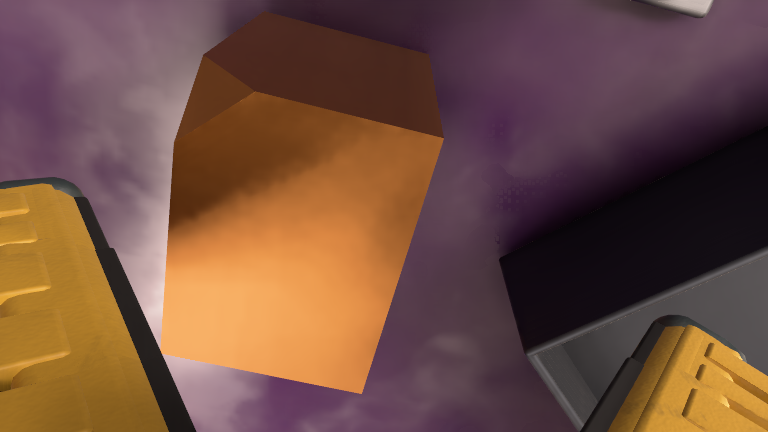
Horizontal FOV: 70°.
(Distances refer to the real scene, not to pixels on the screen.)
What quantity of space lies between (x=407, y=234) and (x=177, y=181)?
48 mm

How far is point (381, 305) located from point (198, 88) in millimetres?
60

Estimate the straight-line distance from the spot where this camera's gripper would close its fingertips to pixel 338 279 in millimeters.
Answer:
10

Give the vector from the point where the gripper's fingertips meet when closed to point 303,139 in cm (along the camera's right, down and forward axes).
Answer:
(-1.2, -3.4, -1.2)

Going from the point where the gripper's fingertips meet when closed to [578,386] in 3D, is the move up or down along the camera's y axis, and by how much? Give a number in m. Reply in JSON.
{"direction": "down", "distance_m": 0.042}

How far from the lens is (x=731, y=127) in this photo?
0.173 m

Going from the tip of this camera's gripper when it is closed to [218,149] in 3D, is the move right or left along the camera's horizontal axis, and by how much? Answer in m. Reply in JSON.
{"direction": "left", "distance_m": 0.029}

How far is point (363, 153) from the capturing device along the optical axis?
106 millimetres

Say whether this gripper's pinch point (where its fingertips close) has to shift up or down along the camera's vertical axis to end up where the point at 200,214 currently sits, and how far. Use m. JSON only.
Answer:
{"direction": "up", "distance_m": 0.020}

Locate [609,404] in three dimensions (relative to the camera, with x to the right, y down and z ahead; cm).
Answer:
(3.6, 3.0, 8.7)

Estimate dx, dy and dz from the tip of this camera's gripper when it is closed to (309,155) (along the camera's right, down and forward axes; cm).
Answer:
(-1.1, -3.1, -1.0)

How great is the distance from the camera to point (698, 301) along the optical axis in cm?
20.2

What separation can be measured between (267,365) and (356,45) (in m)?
0.088

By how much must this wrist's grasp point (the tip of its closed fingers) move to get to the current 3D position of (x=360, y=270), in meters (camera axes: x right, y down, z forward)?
(-0.002, -0.008, 0.003)

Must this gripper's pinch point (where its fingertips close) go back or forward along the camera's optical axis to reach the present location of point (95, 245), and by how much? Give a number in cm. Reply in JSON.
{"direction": "back", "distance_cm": 2.6}

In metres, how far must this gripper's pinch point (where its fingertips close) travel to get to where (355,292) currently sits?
0.007

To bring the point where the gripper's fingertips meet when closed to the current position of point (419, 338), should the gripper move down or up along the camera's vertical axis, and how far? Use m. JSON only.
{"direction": "down", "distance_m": 0.029}

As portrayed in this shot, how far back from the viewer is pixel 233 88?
104 mm

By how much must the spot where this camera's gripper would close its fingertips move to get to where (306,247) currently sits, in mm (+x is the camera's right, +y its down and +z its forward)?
(-13, -13, 0)

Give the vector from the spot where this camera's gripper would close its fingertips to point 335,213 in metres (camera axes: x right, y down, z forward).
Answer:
(-0.007, -0.020, -0.004)
